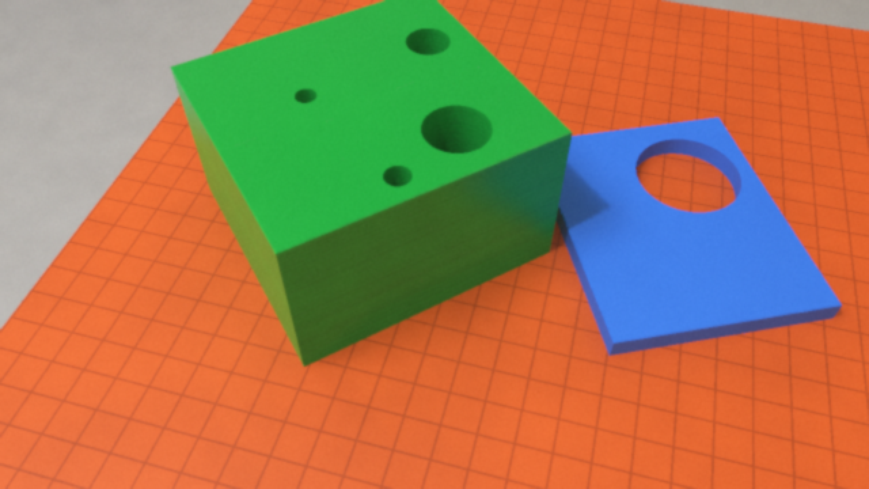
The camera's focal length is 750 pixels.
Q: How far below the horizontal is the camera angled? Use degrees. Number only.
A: 50
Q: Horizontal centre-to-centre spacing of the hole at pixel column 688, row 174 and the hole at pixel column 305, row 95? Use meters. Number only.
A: 0.18
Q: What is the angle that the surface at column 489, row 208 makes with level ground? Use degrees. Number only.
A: 90
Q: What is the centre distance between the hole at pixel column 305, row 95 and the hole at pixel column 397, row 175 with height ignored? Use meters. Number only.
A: 0.06
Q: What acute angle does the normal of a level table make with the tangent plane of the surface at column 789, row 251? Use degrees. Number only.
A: 90
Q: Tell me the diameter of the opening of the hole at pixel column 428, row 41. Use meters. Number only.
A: 0.02
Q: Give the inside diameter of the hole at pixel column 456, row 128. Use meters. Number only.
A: 0.03
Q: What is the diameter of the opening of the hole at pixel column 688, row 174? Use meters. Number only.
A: 0.05
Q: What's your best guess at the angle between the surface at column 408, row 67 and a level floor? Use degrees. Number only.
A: 0
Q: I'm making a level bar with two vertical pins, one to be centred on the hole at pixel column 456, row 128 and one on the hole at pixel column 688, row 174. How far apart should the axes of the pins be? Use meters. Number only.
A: 0.12
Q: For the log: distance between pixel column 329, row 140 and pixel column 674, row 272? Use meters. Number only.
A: 0.16
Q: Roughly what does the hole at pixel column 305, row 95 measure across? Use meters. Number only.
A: 0.01
